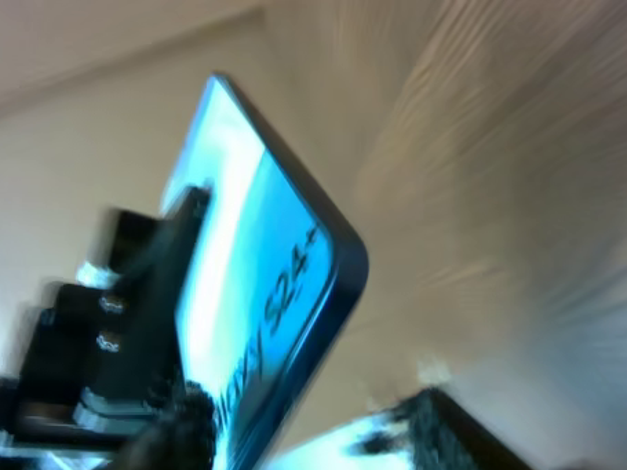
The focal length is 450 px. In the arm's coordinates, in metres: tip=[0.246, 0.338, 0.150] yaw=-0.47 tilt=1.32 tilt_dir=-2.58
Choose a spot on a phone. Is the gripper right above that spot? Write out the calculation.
Phone: at (277, 276)
Going straight down, the gripper lands at: (323, 410)
Gap right in the image ≈ -0.030 m
Gap up in the image ≈ 0.003 m
Image right, in the arm's axes = (cos(yaw), sin(yaw)) = (cos(-0.47), sin(-0.47)) = (0.892, -0.453)
Image up, in the arm's axes = (-sin(yaw), cos(yaw)) = (0.453, 0.892)
Move = gap right × image right + gap up × image up = -0.030 × (0.892, -0.453) + 0.003 × (0.453, 0.892) = (-0.025, 0.016) m
Goal = tip + move = (0.246, 0.338) + (-0.025, 0.016) = (0.221, 0.354) m
Length of the move = √((-0.025)² + 0.016²) = 0.030 m
Lined up (within 0.02 m)? 0.030 ≥ 0.02, so no
